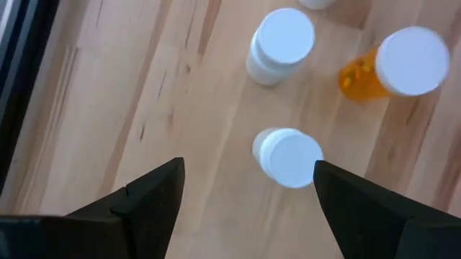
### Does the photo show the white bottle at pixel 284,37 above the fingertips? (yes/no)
Yes.

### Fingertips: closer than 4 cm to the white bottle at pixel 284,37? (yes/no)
No.

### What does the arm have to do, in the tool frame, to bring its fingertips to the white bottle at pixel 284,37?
Right by 2.2 cm / up by 6.2 cm / forward by 6.0 cm.

